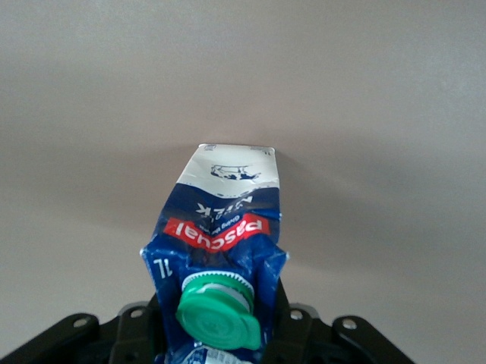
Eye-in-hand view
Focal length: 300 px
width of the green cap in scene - 30 mm
